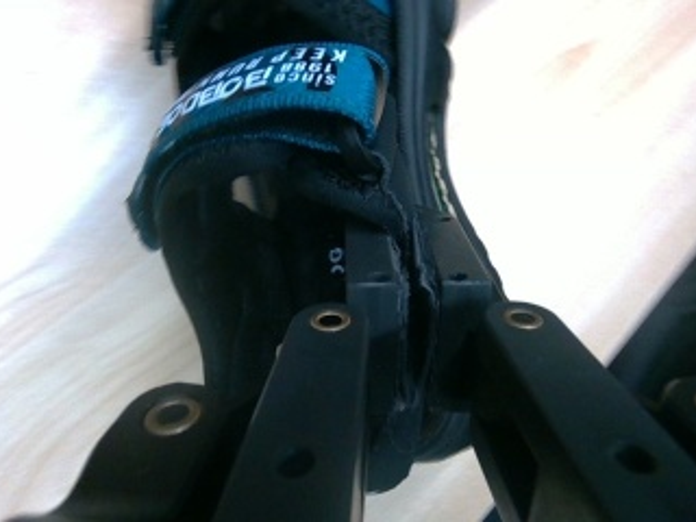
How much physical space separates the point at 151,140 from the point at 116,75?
0.089 feet

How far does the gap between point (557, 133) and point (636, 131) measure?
0.050 m

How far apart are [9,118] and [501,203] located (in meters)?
0.196

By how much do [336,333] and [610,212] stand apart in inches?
8.20

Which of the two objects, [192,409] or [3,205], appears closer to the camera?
[192,409]

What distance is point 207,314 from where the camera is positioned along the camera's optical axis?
11.7 cm

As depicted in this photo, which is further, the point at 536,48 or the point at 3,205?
the point at 536,48

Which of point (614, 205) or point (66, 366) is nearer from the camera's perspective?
point (66, 366)

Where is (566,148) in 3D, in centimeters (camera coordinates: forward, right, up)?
(22.7, 10.8, 5.5)

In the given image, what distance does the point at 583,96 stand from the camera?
233 mm

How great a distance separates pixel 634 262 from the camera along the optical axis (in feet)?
0.760

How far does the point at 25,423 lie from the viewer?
6.26 inches

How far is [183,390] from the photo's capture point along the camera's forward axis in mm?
66

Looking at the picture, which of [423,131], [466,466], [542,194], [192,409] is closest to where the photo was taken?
[192,409]

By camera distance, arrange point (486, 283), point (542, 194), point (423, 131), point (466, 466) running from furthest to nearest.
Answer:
point (542, 194) > point (466, 466) > point (423, 131) > point (486, 283)

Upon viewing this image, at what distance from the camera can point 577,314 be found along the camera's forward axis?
0.220 m

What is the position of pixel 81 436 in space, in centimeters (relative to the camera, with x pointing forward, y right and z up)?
(16.3, -9.1, -6.0)

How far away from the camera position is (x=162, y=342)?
172 mm

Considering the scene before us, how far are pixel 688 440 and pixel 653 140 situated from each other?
23.8 centimetres

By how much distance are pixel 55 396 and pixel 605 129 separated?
0.267m

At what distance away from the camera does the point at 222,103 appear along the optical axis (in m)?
0.100

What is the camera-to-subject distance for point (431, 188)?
128mm

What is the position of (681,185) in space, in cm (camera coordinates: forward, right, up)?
(24.5, 17.9, 4.0)
